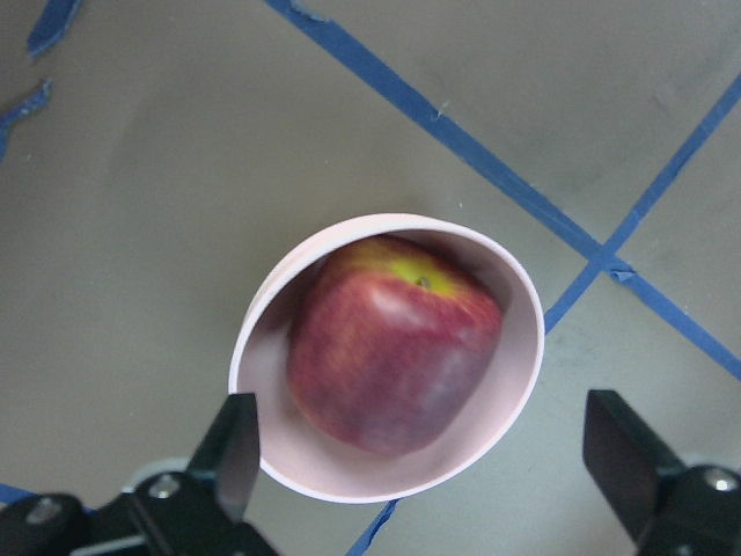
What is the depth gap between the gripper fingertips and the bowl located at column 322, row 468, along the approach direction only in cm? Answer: About 4.5 centimeters
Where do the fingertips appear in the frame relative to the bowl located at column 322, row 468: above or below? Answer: Above
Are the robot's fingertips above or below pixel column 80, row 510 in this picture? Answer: Above
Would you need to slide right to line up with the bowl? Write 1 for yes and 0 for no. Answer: 0
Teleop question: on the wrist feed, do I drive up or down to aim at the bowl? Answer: Down
